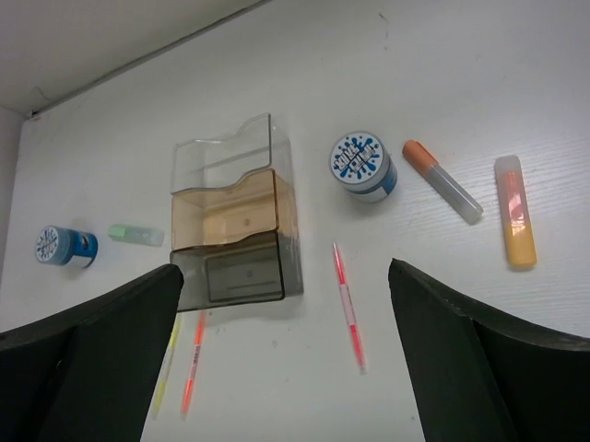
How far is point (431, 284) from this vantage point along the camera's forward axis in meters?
0.112

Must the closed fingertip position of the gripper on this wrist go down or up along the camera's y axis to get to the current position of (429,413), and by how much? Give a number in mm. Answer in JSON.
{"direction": "down", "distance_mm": 37}

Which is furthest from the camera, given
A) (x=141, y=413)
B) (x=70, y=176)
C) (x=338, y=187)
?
(x=70, y=176)

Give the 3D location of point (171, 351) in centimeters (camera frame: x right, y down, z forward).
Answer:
(-18.2, 18.4, 52.3)

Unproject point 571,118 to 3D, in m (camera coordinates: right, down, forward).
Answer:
(0.286, -0.110, 0.375)

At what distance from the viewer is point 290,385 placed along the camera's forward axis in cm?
43.9

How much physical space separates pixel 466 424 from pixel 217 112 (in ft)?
1.900

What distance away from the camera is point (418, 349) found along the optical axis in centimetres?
11.4

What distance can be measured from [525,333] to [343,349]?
370 mm

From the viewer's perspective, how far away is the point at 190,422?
1.592 ft

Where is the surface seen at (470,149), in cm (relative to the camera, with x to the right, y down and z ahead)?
(19.7, -8.4, 41.1)

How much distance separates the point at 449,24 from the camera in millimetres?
454

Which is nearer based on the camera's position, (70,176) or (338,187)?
(338,187)

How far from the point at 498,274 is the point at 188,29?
0.658 metres

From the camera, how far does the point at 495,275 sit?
1.226 ft

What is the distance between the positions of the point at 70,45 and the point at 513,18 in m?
0.744

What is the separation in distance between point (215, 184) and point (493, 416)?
52.2 centimetres

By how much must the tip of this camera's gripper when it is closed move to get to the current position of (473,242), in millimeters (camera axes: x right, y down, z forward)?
(195, 1, 240)

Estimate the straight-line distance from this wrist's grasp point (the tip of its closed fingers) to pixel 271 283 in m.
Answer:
0.335

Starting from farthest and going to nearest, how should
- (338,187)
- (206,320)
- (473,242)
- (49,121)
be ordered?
(49,121)
(206,320)
(338,187)
(473,242)

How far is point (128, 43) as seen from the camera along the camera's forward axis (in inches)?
27.33

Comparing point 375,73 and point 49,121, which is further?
point 49,121

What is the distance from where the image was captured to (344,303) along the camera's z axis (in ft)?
1.412

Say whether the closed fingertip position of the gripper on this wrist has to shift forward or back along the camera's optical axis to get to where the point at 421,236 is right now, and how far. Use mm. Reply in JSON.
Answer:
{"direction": "forward", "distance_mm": 264}

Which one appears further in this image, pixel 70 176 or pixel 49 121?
pixel 49 121

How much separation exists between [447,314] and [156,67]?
73.7 centimetres

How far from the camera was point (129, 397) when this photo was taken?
10.4 centimetres
